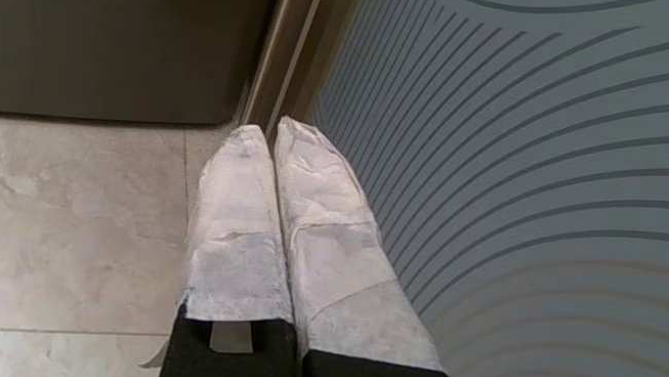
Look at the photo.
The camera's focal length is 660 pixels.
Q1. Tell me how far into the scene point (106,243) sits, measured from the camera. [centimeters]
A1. 96.5 cm

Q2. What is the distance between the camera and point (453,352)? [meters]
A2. 0.389 m

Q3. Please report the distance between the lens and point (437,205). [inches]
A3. 16.4 in

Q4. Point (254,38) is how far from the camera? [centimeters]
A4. 104.8 cm

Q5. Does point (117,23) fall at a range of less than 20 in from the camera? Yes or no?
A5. no

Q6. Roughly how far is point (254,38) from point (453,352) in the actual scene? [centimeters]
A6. 76.4 cm

